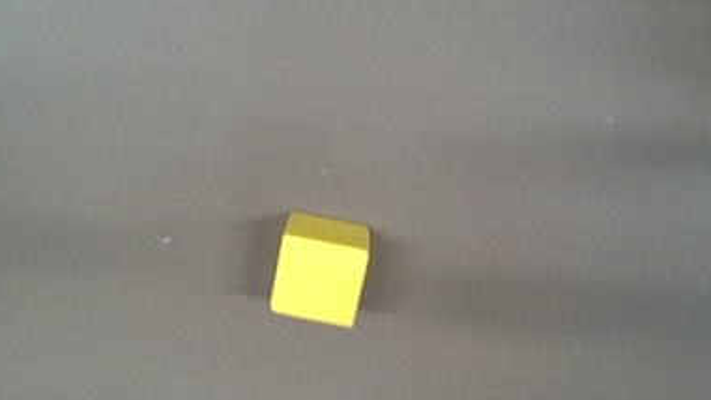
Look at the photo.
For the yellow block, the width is 5.3 centimetres.
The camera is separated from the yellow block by 41.9 centimetres.
